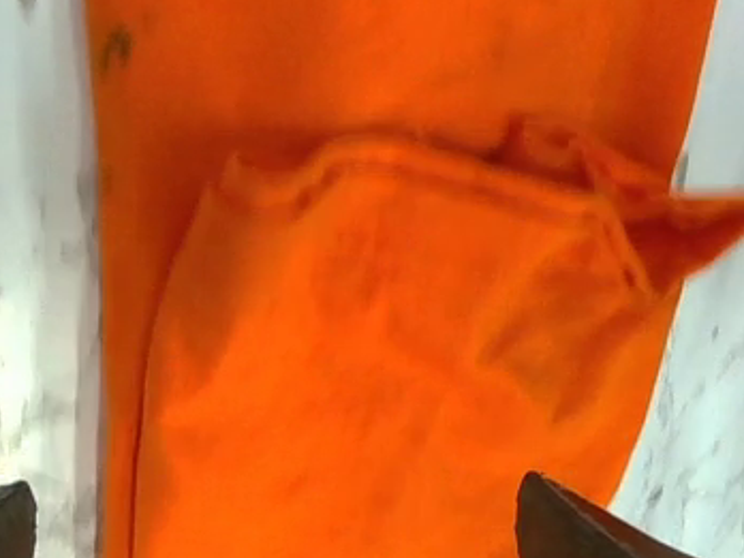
### Does the end effector have to travel left to line up with the orange cloth at (390, 291)?
No

### gripper pushed 32 mm where it points... still short of the orange cloth at (390, 291)?
Yes

